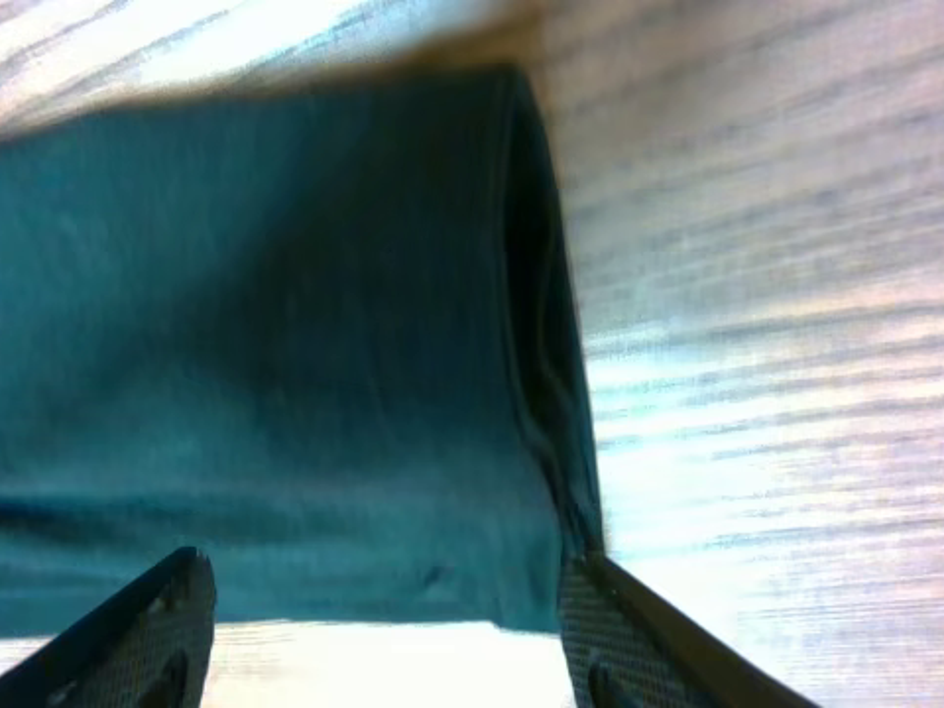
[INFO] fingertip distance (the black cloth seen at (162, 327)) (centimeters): 9
